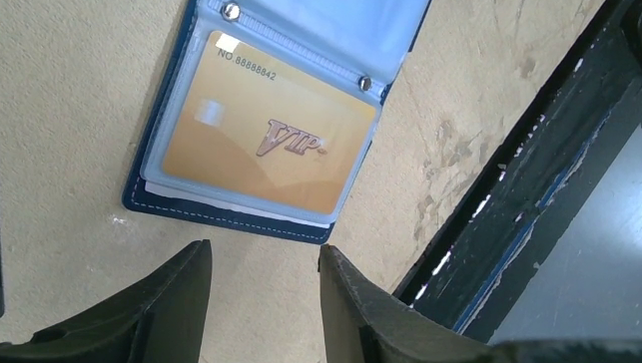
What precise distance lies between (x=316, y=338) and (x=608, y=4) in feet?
0.955

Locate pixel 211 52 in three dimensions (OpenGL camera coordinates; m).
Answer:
(-0.038, 0.045, -0.146)

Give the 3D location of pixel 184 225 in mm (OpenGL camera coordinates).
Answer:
(-57, -18, -173)

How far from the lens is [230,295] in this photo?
19.9 centimetres

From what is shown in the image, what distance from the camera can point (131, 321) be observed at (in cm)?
7.7

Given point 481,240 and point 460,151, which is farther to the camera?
point 481,240

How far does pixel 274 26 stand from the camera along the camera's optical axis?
0.160 meters

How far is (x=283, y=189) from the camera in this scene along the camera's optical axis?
0.184m

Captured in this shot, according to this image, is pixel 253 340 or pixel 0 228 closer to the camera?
pixel 0 228

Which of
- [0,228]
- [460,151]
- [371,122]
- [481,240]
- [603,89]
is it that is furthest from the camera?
[603,89]

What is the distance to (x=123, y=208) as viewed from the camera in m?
0.156

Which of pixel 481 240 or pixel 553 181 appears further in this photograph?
pixel 553 181

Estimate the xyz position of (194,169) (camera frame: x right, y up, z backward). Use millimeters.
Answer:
(-47, 5, -156)

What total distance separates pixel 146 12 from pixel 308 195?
9.8cm

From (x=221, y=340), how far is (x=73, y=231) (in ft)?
0.301

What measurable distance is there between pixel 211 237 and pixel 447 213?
156 mm

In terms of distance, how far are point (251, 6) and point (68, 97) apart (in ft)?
0.229

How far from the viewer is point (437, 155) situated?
250 millimetres

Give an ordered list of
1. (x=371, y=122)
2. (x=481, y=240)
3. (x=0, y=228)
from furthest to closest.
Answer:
(x=481, y=240) → (x=371, y=122) → (x=0, y=228)

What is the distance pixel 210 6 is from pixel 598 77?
0.287m

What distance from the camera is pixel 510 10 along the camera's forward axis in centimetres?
24.3

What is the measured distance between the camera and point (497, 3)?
23.5 cm

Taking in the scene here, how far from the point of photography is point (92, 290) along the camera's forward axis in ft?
0.524
